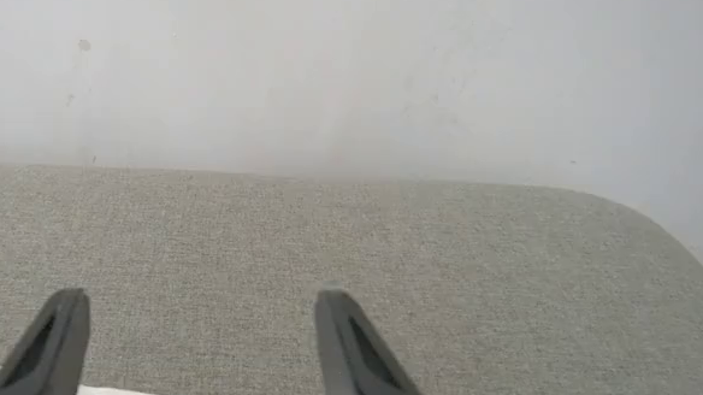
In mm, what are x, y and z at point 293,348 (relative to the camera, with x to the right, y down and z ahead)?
(-28, 74, 288)

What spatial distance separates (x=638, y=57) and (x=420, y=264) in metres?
0.294

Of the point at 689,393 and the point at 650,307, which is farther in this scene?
the point at 650,307

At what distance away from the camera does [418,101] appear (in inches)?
21.01

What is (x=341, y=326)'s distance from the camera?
0.098 metres

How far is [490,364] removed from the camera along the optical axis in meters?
0.311

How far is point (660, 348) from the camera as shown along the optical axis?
35.6 cm

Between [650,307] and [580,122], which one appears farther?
[580,122]

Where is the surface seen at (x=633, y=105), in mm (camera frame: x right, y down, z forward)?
(230, -76, 569)

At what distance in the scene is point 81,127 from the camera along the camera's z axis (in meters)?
0.495

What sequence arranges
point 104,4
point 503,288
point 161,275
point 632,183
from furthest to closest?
point 632,183 > point 104,4 > point 503,288 > point 161,275

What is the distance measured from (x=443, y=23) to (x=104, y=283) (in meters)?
0.334

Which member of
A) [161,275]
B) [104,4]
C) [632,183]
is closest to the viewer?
[161,275]

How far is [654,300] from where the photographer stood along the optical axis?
1.287 feet

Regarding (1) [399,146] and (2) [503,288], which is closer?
(2) [503,288]

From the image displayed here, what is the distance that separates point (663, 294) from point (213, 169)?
1.147 ft

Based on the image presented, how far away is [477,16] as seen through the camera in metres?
0.497

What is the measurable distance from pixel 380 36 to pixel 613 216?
0.213 m

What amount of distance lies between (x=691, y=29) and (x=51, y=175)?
498 millimetres

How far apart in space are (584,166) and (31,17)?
0.499 m

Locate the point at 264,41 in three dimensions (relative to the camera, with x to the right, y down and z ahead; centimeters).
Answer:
(-7.0, -12.5, 47.9)

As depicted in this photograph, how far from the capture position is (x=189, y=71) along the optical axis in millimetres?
483

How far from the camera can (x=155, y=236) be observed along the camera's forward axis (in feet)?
1.103
